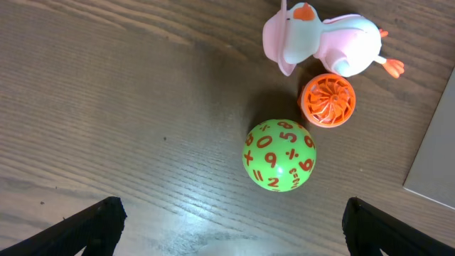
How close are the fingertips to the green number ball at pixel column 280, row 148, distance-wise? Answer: 9.8 centimeters
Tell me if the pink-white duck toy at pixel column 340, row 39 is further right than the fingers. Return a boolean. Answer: True
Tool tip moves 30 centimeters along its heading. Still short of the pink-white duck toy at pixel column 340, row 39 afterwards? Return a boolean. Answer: False
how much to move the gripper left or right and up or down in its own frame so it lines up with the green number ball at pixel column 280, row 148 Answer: Right by 4.1 centimeters, down by 2.2 centimeters
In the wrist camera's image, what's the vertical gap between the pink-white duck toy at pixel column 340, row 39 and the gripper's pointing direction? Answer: Up by 5.4 centimeters
